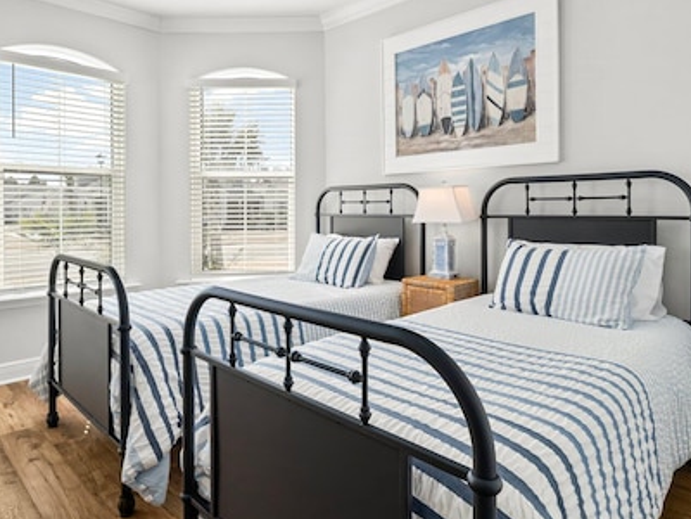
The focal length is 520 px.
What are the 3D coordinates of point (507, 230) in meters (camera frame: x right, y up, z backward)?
(0.97, 0.18, -3.23)

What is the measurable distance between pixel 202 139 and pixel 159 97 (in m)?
0.50

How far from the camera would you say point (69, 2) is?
11.9 feet

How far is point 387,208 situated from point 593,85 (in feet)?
5.29

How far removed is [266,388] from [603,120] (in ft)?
7.86

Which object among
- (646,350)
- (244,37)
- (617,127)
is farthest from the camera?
(244,37)

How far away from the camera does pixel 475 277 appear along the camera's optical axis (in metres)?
3.40

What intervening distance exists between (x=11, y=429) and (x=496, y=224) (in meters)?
3.03

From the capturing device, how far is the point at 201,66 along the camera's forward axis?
4233 millimetres

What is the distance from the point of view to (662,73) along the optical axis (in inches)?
103

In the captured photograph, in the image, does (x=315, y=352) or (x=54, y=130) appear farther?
(x=54, y=130)

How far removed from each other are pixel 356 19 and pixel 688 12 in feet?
7.41

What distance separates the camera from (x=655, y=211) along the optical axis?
2719 mm

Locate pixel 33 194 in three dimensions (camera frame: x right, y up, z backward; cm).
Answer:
(-225, 47, -361)

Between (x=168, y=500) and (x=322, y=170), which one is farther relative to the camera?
(x=322, y=170)

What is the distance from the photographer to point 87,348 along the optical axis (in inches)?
94.0

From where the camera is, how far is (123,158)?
4.05m

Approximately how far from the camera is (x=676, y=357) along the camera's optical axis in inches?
84.3

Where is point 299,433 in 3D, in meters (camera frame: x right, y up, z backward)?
(-0.12, -0.43, -1.34)

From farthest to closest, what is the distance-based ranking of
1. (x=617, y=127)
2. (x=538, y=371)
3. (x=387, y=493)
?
1. (x=617, y=127)
2. (x=538, y=371)
3. (x=387, y=493)

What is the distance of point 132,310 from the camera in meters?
2.59

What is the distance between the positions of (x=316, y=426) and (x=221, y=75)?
148 inches
